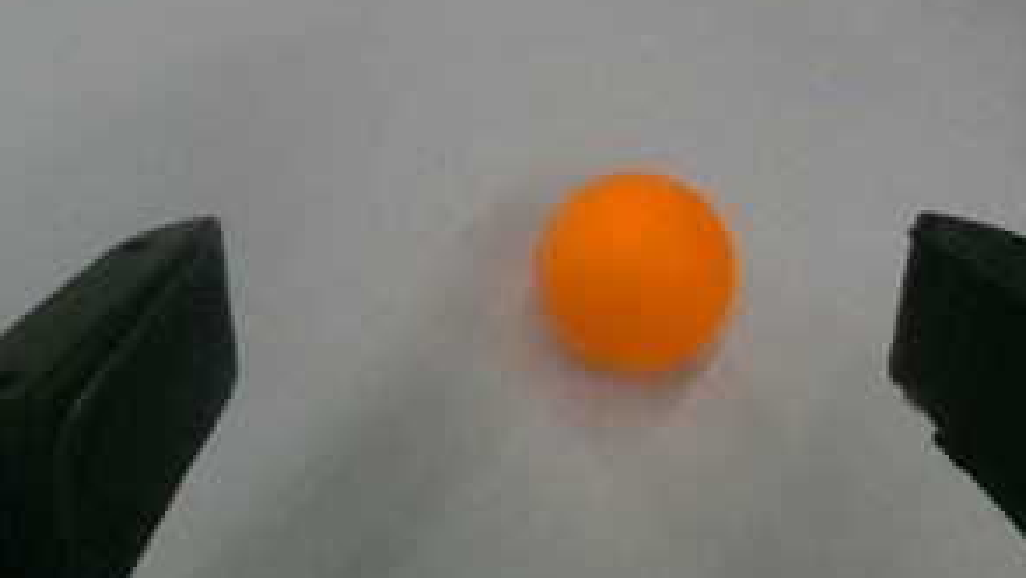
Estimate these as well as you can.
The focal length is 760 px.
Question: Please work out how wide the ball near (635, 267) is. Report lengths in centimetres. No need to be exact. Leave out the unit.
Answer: 4

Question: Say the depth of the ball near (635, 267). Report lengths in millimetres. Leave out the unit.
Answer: 137

